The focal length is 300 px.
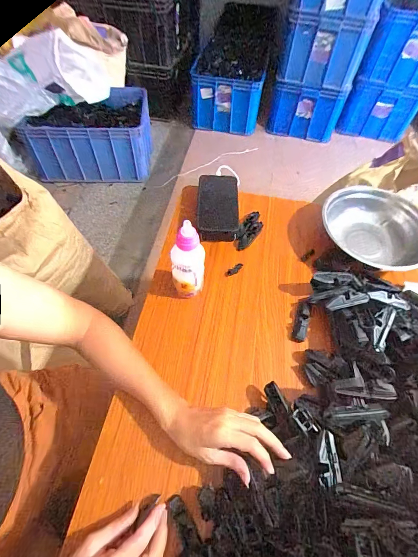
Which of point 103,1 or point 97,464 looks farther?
point 103,1

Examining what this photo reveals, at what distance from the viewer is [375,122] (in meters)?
2.05

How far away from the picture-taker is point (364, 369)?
0.42 meters

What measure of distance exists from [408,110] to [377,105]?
20.2 cm

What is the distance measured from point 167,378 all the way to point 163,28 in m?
2.30

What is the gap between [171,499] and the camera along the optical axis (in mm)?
362

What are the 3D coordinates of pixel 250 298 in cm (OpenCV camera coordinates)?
(7.4, 3.7, 53.4)

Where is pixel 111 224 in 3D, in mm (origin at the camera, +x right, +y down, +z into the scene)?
(-501, -278, 1533)

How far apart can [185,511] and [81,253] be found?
70.3cm

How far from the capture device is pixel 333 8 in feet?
4.65

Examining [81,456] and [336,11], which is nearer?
[81,456]

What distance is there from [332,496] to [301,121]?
224.1 centimetres

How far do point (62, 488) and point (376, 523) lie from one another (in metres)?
0.48

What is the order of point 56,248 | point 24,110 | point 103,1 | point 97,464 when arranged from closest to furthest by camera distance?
point 97,464 → point 56,248 → point 24,110 → point 103,1

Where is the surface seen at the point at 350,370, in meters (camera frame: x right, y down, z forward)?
(0.198, 0.129, 0.421)

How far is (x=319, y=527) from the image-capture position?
30.7cm

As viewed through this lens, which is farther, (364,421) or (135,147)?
(135,147)

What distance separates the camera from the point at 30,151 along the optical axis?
157.9 centimetres

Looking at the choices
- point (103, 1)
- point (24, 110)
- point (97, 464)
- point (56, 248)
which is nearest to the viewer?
point (97, 464)

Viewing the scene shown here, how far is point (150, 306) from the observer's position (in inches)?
19.94

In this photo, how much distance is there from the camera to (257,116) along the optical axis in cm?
225.5

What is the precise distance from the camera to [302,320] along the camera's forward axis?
0.49m

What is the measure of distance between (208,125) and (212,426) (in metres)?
2.35
